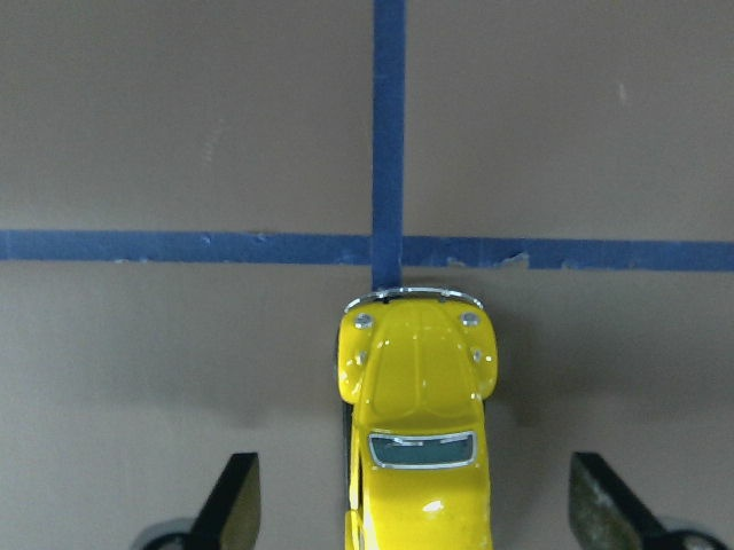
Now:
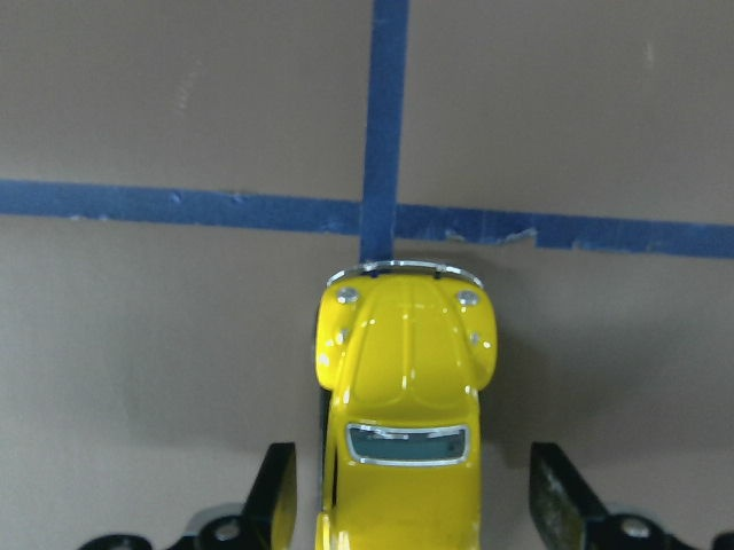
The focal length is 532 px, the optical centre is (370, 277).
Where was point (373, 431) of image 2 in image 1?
[391, 439]
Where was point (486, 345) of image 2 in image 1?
[488, 359]
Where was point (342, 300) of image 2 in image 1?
[359, 326]
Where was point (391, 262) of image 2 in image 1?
[400, 289]
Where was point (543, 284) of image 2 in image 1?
[536, 301]
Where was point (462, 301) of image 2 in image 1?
[465, 322]
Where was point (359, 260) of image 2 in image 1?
[372, 288]
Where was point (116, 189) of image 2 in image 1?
[154, 234]
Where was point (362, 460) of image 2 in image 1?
[384, 465]
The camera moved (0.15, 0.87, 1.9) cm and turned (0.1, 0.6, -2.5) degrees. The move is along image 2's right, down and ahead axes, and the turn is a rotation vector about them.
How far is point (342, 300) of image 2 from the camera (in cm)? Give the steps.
In image 1: (359, 326)
Lens distortion: small
Corrected for the turn = (359, 326) rotated by (-0.1, -0.6, 2.5) degrees = (351, 326)
Disparity in y = 326 - 300 = 26 px
Pixels from centre = 326 - 277 = 49 px
Depth = (focal length · move down - pixels from centre · move ahead) / disparity = (532 · 0.87 - 49 · 1.9) / 26 = (462.84 - 93.1) / 26 = 369.74 / 26 = 14.2 cm
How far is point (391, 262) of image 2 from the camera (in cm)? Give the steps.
In image 1: (400, 289)
Lens distortion: small
Corrected for the turn = (400, 289) rotated by (-0.1, -0.6, 2.5) degrees = (394, 291)
Disparity in y = 291 - 262 = 29 px
Pixels from centre = 291 - 277 = 14 px
Depth = (focal length · move down - pixels from centre · move ahead) / disparity = (532 · 0.87 - 14 · 1.9) / 29 = (462.84 - 26.6) / 29 = 436.24 / 29 = 15.0 cm
